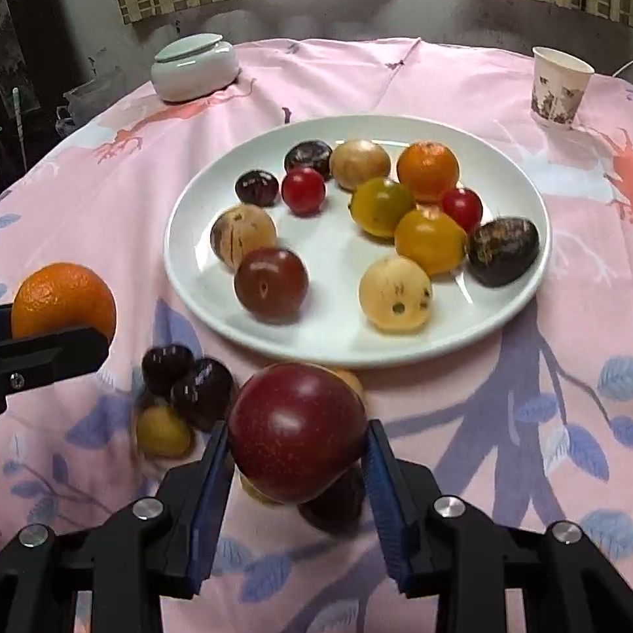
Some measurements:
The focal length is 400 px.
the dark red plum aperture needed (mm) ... 38
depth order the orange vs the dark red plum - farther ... orange
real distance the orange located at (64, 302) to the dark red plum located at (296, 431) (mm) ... 103
